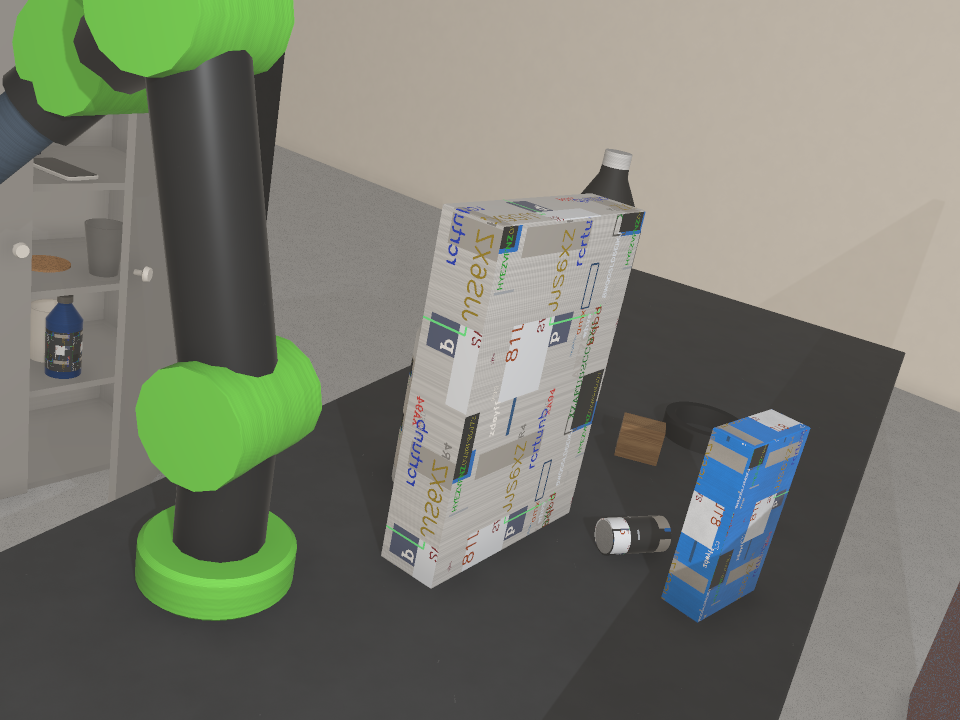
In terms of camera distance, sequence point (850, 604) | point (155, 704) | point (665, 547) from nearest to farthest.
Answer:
point (155, 704), point (665, 547), point (850, 604)

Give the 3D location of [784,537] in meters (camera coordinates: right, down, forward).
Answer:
(0.303, 0.177, 0.938)

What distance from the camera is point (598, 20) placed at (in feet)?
13.843

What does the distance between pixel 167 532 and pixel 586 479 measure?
0.442 m

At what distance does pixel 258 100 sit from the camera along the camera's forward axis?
2.693 meters

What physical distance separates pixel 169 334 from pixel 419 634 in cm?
139.6

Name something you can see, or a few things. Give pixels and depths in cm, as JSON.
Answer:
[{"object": "block", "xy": [640, 439], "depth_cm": 103.0}, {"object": "box", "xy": [734, 512], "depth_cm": 73.6}]

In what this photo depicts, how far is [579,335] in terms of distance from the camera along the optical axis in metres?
0.785

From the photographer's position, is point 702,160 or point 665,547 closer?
point 665,547

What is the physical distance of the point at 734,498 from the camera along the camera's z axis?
732 millimetres

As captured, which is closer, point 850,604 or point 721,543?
point 721,543

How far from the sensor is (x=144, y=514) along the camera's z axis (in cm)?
76.8

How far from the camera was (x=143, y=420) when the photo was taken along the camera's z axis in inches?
24.93

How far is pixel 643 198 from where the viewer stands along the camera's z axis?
421.0 centimetres

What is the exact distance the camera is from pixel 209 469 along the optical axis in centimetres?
62.1

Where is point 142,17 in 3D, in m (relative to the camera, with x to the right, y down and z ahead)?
(-0.197, -0.199, 0.549)

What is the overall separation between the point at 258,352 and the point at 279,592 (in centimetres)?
18.4

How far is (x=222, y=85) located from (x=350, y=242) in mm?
3534
